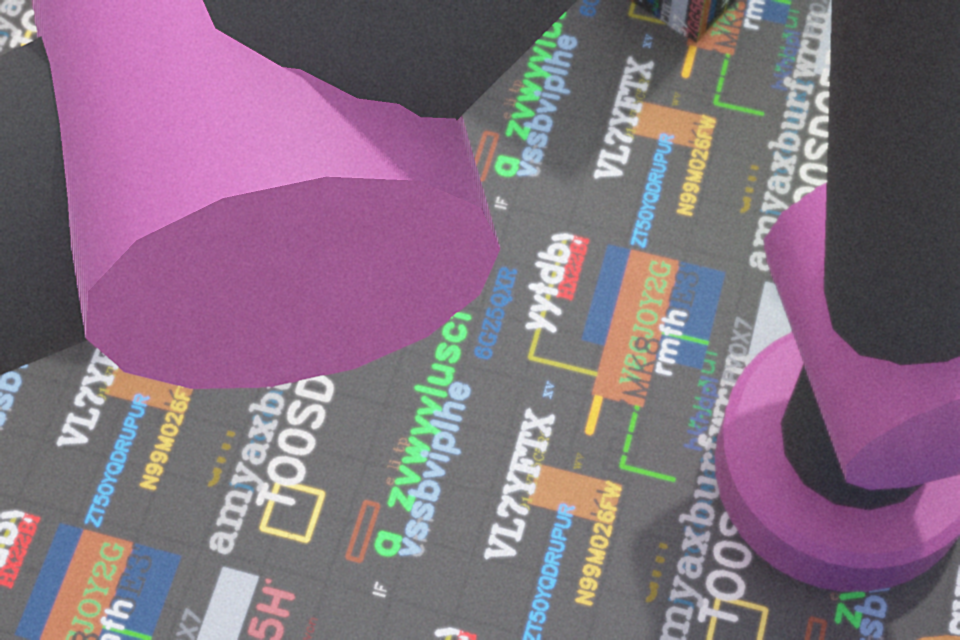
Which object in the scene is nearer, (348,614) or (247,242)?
(247,242)

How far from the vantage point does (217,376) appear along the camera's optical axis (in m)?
0.32

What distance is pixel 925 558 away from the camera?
0.59 metres

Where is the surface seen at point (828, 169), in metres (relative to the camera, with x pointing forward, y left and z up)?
(0.438, -0.089, 0.038)

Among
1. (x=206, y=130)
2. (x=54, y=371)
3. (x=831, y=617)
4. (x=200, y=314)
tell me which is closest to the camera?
(x=206, y=130)

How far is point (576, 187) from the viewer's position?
0.69 metres

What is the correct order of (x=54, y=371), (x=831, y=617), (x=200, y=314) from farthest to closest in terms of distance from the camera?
(x=54, y=371), (x=831, y=617), (x=200, y=314)

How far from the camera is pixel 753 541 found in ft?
2.02

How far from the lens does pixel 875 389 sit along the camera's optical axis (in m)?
0.49

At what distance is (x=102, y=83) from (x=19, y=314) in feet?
0.17

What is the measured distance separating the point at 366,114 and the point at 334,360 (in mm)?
63

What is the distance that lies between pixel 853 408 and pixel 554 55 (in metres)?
0.27

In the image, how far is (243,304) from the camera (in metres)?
0.29

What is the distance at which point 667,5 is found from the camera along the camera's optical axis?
2.350 ft

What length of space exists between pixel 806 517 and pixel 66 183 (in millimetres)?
363

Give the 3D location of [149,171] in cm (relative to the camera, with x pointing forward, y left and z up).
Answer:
(27.1, 5.2, 2.3)

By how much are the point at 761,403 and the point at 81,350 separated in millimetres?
260

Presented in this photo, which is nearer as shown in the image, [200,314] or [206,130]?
[206,130]

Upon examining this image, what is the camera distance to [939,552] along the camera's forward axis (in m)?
0.60

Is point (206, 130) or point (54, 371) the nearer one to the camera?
point (206, 130)

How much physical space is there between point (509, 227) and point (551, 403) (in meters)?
0.08

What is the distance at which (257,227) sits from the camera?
0.895 ft

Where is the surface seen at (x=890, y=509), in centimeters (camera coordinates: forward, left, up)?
(59.4, -14.2, -6.6)
